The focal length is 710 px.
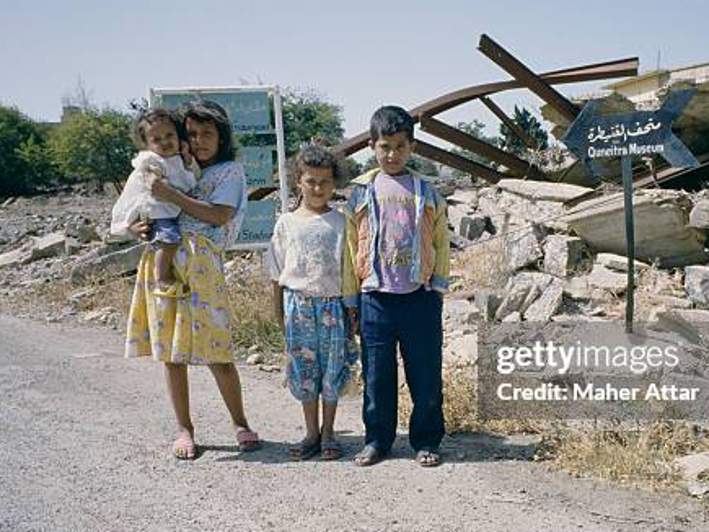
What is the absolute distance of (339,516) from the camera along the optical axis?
9.61ft

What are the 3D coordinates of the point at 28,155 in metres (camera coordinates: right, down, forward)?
(-15.67, -5.30, 34.77)

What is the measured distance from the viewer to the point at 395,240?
335 cm

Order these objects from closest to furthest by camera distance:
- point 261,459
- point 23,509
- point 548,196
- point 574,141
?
1. point 23,509
2. point 261,459
3. point 574,141
4. point 548,196

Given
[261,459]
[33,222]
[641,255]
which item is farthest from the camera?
[33,222]

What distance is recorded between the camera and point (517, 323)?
16.8 feet

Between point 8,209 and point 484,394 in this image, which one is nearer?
point 484,394

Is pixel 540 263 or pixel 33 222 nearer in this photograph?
pixel 540 263

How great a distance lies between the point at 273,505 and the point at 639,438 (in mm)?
1806

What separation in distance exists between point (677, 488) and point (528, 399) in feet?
3.69

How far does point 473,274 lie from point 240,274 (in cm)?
250

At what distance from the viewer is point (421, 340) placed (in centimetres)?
343

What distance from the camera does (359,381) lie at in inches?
186

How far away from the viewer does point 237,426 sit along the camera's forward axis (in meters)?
3.79

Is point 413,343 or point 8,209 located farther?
point 8,209

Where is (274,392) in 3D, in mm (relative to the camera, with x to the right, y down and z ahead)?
(-542, 862, 4864)

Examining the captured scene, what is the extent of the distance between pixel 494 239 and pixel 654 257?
72.1 inches

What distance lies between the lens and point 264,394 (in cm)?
483

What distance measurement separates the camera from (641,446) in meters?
3.34

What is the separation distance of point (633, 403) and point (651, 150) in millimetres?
1653

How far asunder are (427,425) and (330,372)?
0.55 meters

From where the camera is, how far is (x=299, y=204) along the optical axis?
374 centimetres

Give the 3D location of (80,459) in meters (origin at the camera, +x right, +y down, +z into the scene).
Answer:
(-1.37, 0.97, 3.62)
